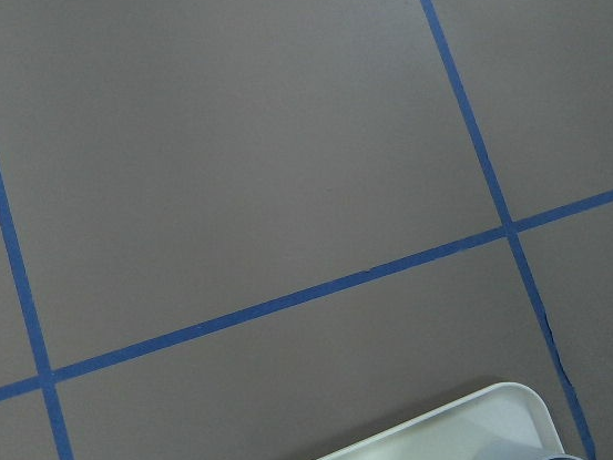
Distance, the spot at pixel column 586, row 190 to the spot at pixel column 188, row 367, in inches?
15.0 inches

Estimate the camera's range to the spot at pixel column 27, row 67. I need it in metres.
0.426 metres

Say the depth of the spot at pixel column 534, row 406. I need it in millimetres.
429 millimetres

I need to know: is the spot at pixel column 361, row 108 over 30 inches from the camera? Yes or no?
no

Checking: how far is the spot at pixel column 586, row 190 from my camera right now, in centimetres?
47.0 centimetres

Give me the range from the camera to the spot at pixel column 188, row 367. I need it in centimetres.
40.7 centimetres

